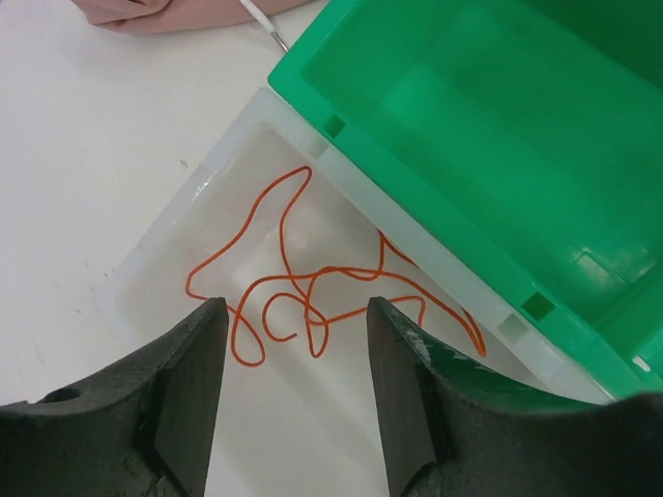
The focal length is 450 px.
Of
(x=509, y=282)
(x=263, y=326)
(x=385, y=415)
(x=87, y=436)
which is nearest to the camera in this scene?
(x=87, y=436)

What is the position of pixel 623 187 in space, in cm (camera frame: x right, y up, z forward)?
(12.5, 2.6, 20.0)

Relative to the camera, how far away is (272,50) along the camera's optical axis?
25.6 cm

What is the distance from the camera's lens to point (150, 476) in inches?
2.81

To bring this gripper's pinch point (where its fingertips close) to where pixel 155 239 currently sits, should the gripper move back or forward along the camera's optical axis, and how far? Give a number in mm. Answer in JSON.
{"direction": "forward", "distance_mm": 32}

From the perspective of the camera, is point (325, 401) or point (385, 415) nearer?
point (385, 415)

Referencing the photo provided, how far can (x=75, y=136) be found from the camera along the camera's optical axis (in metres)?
0.298

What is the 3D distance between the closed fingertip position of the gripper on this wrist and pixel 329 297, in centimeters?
8.7

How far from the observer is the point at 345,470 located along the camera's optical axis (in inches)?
8.89

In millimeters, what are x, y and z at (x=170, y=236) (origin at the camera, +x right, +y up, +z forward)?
(-67, 5, 180)

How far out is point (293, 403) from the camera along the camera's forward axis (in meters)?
0.237

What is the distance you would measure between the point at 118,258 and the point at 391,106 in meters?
0.192

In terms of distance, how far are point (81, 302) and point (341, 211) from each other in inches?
7.42

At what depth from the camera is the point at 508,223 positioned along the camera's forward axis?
21.2cm

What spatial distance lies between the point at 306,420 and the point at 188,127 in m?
0.185

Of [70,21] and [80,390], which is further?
[70,21]

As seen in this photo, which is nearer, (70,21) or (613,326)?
(613,326)

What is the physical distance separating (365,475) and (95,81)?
0.979ft

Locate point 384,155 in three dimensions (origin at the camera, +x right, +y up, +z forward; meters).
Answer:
(0.018, 0.031, 0.153)

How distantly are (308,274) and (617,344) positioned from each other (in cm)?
13.8

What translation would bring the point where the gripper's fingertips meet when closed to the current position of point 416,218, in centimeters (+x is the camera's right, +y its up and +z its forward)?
(4.0, 2.9, 0.0)

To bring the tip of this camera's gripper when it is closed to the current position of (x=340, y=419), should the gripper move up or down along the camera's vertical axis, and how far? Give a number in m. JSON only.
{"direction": "down", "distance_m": 0.068}

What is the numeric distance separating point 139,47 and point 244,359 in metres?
0.214

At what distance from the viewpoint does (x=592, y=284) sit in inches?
7.89

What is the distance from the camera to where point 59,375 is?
0.950 feet

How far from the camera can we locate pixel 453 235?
0.145 m

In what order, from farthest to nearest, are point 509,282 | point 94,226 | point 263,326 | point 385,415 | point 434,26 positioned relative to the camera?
point 94,226 > point 263,326 > point 434,26 > point 509,282 > point 385,415
